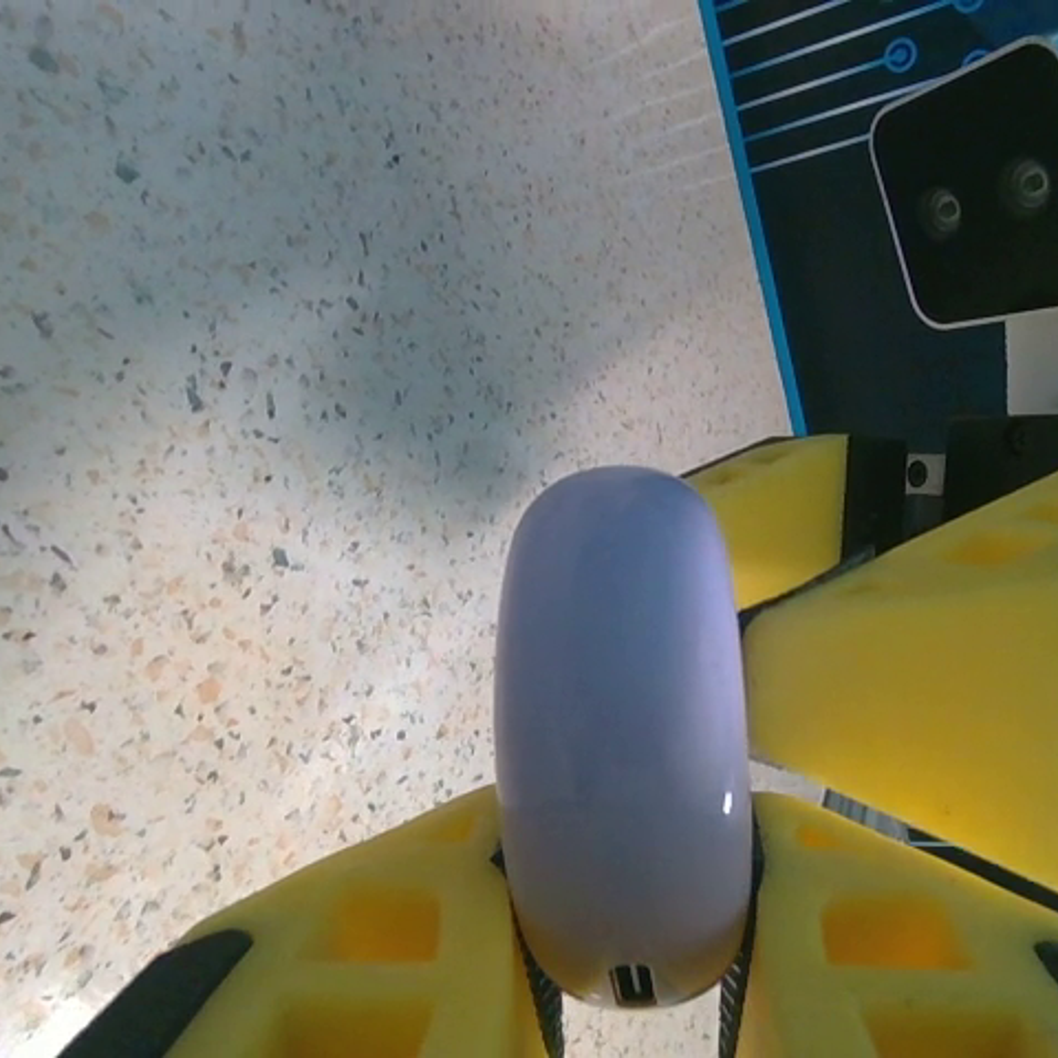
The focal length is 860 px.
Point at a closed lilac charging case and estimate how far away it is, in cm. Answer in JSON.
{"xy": [624, 750], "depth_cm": 6.2}
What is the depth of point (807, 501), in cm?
15.9
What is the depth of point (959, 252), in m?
0.16
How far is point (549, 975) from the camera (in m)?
0.07
